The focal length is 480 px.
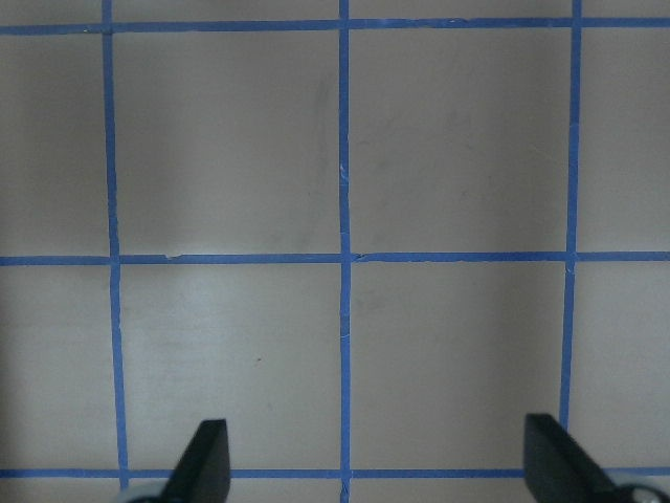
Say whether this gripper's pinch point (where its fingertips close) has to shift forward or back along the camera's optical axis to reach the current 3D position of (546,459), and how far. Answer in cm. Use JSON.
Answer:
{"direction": "back", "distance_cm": 3.0}

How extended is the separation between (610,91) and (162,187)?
18.39 inches

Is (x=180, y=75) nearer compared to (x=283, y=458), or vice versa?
(x=180, y=75)

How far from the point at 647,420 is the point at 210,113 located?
56.4 centimetres

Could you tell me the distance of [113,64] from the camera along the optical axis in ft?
1.60

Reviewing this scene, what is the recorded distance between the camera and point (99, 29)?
19.15 inches

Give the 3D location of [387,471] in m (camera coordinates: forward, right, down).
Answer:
(0.524, 0.050, 0.241)

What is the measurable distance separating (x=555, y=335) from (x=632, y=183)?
0.17 metres

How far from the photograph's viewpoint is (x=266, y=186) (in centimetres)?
49.9

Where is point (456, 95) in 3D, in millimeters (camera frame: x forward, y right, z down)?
(489, 117, -154)

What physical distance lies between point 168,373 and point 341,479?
220 mm

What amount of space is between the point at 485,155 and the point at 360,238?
0.501ft

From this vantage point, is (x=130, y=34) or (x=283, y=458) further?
(x=283, y=458)

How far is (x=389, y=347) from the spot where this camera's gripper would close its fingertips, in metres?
0.36

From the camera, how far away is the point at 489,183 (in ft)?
1.63

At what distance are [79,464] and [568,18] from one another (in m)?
0.70

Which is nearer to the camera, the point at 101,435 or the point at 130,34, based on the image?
the point at 130,34

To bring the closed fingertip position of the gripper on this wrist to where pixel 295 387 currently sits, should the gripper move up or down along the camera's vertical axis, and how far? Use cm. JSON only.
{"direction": "down", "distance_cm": 8.8}

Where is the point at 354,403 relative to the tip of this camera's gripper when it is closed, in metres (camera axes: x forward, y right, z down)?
(0.358, 0.003, 0.107)

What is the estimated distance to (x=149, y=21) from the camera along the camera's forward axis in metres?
0.49

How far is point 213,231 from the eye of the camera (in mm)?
503

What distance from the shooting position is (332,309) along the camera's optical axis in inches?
20.05

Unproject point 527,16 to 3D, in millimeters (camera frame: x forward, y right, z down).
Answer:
(482, 186, -232)

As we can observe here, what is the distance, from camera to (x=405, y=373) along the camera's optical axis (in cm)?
51.4

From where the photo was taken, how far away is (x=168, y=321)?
51.2cm
